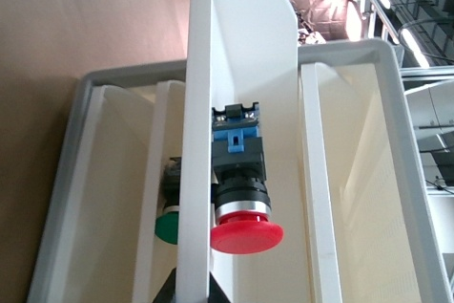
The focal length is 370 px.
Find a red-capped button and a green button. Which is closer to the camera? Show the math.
Red-capped button: at (244, 231), depth ≈ 18.8 cm
Green button: at (166, 228), depth ≈ 29.9 cm
Compare the depths: 18.8 < 29.9
Answer: red-capped button
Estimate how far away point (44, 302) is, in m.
0.277
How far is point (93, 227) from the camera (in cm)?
33.5
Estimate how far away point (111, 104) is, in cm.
37.2
